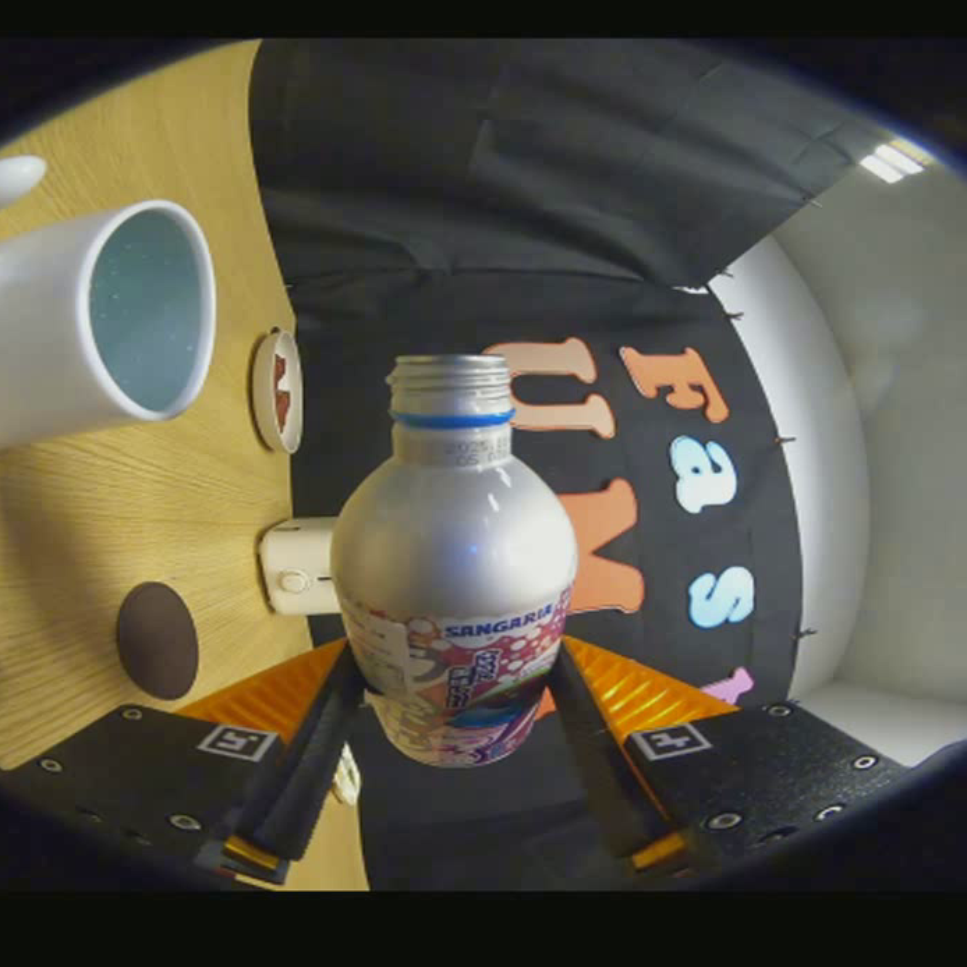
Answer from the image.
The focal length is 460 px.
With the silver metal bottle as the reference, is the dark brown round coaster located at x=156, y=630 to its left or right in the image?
Left
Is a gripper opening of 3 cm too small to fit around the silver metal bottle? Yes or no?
Yes
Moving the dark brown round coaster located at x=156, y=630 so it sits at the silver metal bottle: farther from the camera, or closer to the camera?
Closer
